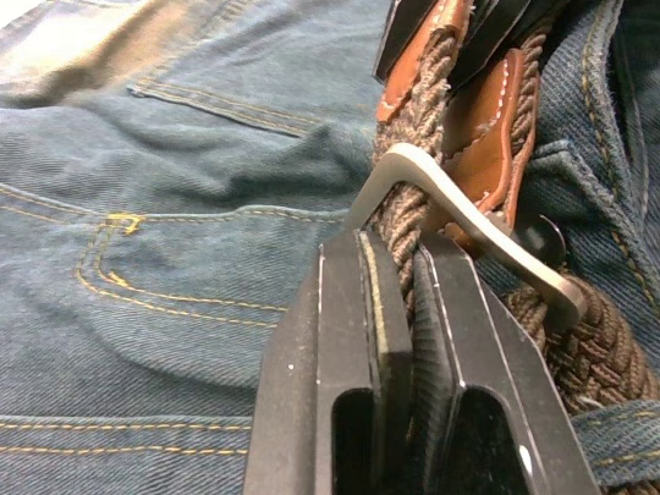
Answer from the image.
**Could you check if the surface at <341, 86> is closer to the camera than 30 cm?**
yes

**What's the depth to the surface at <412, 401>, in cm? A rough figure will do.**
7 cm

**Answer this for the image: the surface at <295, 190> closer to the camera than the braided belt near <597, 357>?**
no

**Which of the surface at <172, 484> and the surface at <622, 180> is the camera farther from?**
the surface at <172, 484>

